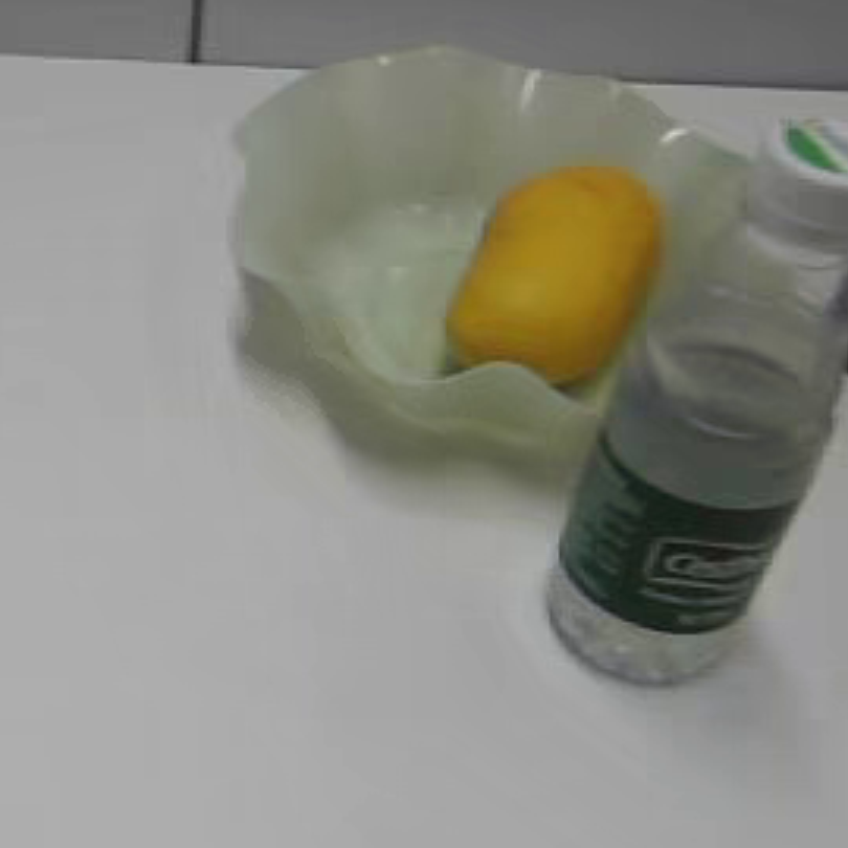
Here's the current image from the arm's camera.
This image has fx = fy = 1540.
Grasp planning: width of the bottle at pixel 708,434? Answer in meters.
0.058 meters.
Find the distance between the bottle at pixel 708,434 and the plate at pixel 343,215. Answer in meters.
0.243 meters.
closest to cam between the plate at pixel 343,215 and the bottle at pixel 708,434?
The bottle.
How long would the bottle at pixel 708,434 be if I held it up to a ruler? Answer in meters.
0.170 meters.
